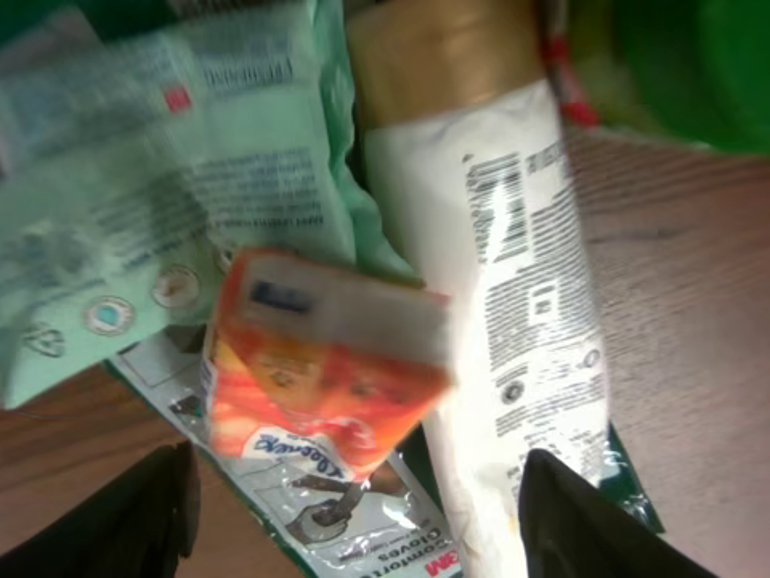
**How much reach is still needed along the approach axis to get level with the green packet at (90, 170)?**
1.9 in

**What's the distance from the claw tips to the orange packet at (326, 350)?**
1.1 in

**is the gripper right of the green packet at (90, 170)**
yes

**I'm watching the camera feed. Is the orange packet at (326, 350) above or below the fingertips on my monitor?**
above

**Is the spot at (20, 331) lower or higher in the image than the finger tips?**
higher

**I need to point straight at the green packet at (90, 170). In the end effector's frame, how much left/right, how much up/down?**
left 2.3 in and up 1.8 in

